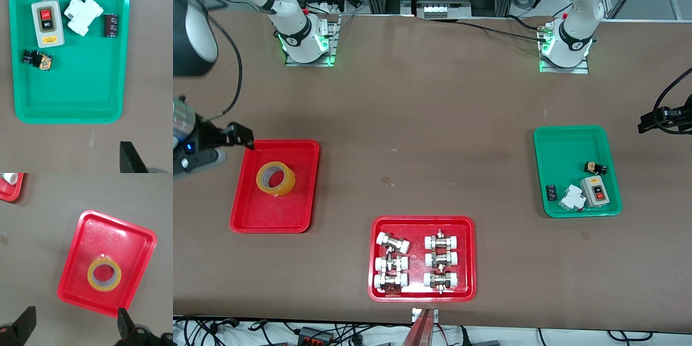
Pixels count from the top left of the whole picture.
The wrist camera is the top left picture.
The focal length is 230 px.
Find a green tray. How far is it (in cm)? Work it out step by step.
Position in the image: (71, 88)
Edge pixels: (11, 54), (126, 54)
Size in pixels = 126 - 11 = 115 px
Physical size ≈ 26.4 cm
Distance from the camera = focal length · physical size / size in pixels = 230 · 26.4 / 115 = 52.8 cm
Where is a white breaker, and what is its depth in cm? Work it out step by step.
Position in the image: (82, 15)
Edge pixels: (69, 4), (92, 22)
Size in pixels = √((92 - 69)² + (22 - 4)²) = 29 px
Physical size ≈ 6.3 cm
Distance from the camera = focal length · physical size / size in pixels = 230 · 6.3 / 29 = 50.0 cm
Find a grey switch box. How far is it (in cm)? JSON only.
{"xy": [48, 25], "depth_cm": 48.4}
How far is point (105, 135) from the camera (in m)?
0.62
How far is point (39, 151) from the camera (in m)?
0.63
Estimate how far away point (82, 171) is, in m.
0.65
